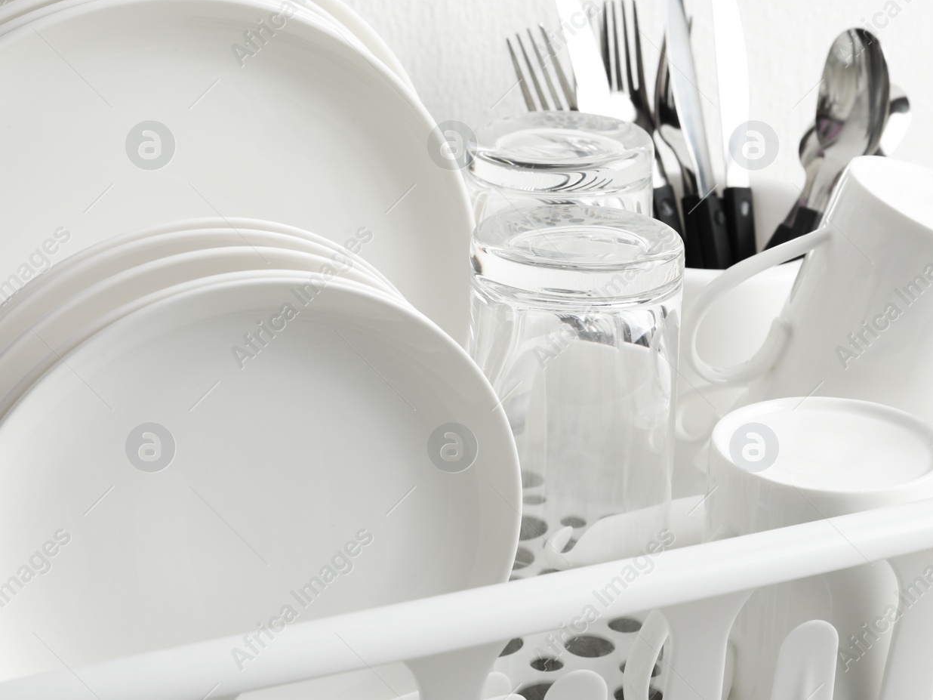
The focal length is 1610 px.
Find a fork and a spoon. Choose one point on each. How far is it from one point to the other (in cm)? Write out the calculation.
Fork: pixel (639, 97), depth ≈ 69.3 cm
Spoon: pixel (839, 125), depth ≈ 66.8 cm
Offset across the image ≈ 8.4 cm
Depth offset = 69.3 - 66.8 = 2.5 cm
Total distance = √(offset across the image² + depth offset²) = √(8.4² + 2.5²) = 8.8 cm
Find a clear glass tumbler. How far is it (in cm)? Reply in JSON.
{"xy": [583, 371], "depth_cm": 57.0}
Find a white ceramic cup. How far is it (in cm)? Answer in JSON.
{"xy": [891, 294], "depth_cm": 57.6}
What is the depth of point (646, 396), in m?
0.576
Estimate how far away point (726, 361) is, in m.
0.632
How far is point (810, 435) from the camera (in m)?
0.528
